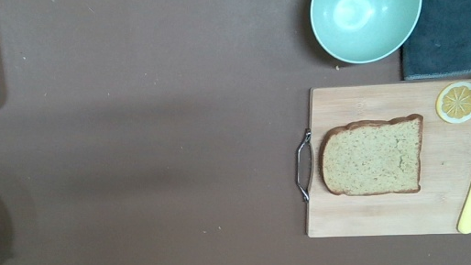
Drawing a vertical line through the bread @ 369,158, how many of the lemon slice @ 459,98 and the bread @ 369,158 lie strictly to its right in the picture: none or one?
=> One.
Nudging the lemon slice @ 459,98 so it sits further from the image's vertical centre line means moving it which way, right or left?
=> Right.
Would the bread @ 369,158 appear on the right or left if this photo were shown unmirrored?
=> Right.
